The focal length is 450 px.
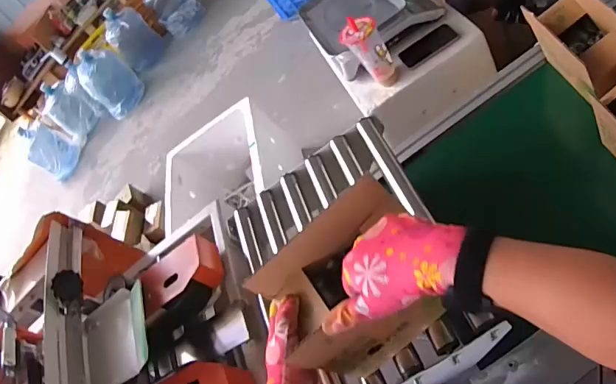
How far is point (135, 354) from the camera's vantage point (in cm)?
62.1

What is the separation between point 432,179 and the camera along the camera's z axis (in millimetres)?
880

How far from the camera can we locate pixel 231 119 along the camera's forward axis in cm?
160.4

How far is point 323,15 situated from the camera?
4.273 feet

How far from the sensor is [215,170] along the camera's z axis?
65.54 inches

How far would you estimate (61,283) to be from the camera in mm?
677

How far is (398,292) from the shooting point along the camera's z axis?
34.7 centimetres

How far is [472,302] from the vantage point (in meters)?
0.305
